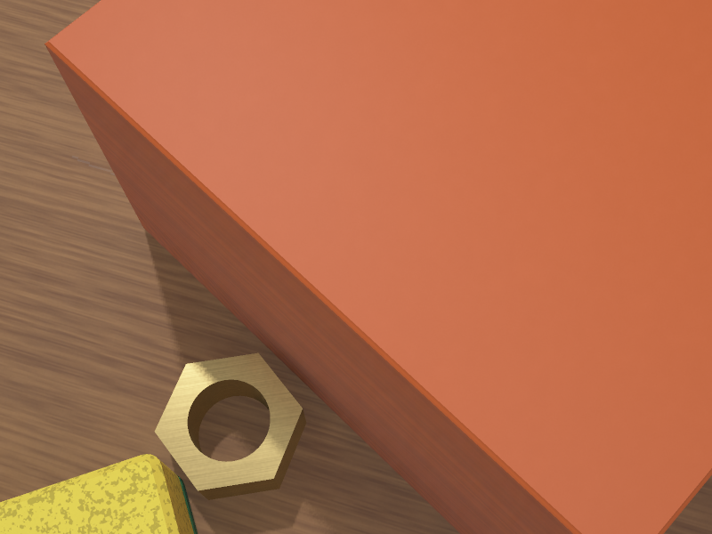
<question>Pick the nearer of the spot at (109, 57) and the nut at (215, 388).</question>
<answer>The spot at (109, 57).</answer>
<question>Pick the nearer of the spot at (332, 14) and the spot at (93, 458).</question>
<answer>The spot at (332, 14).</answer>
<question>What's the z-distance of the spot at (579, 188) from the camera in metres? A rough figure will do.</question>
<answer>About 0.17 m.</answer>
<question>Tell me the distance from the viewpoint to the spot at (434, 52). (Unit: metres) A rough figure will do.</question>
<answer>About 0.18 m.</answer>
